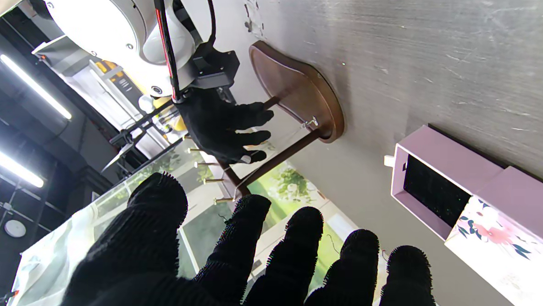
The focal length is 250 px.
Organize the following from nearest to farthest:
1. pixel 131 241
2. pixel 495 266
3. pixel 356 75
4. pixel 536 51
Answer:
pixel 131 241 < pixel 536 51 < pixel 495 266 < pixel 356 75

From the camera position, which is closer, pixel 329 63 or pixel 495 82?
pixel 495 82

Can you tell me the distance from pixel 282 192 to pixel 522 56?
0.663 metres

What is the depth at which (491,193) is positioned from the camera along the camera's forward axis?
16.1 centimetres

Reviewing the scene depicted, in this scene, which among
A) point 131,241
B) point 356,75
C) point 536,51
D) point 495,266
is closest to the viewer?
point 131,241

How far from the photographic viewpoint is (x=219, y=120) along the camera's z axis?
365 millimetres

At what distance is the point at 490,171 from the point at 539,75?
6.8 cm

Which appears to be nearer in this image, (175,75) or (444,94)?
(444,94)

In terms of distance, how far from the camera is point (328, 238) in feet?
2.083

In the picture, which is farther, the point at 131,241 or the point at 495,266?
the point at 495,266

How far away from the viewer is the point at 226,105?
379 mm

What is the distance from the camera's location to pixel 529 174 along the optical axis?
0.542 ft

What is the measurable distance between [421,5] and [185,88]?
9.18 inches

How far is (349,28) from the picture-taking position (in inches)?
8.86

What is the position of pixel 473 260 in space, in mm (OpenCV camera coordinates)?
(154, 82, 196)

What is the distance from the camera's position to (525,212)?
0.149 metres

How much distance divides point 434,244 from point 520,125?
0.210 metres

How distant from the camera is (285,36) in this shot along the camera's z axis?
33.4cm

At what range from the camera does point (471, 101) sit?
0.551ft

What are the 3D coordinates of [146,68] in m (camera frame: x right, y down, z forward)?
(-0.126, -0.085, 0.248)

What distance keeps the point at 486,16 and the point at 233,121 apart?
12.00 inches

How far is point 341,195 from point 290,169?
0.944 ft

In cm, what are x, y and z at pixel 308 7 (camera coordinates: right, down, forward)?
(3.6, -14.5, 25.6)
